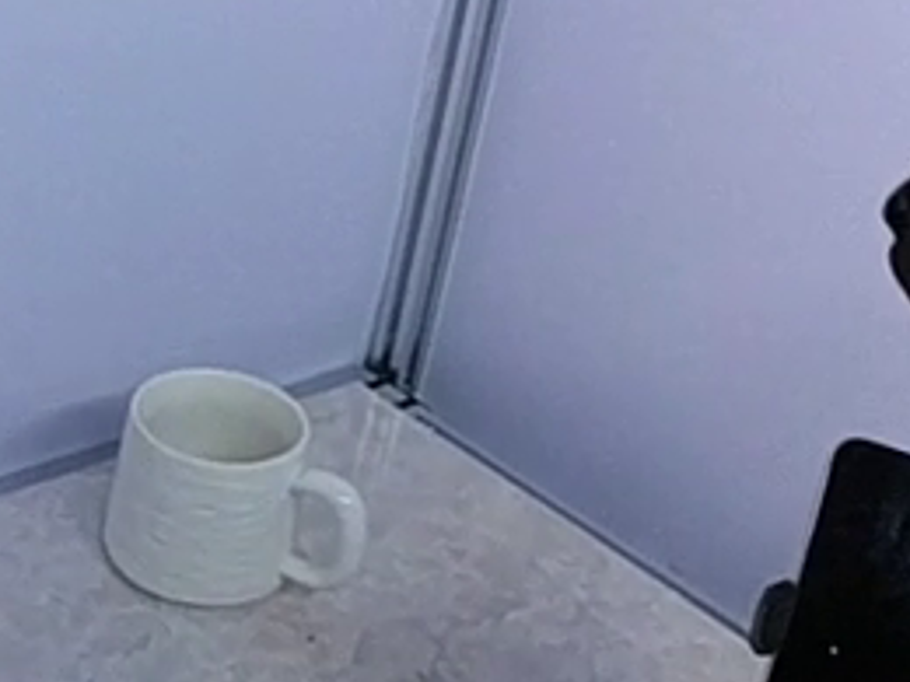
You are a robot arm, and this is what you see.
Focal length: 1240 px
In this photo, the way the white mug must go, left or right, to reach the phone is right.
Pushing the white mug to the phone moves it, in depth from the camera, closer
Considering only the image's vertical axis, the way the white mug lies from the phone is up.
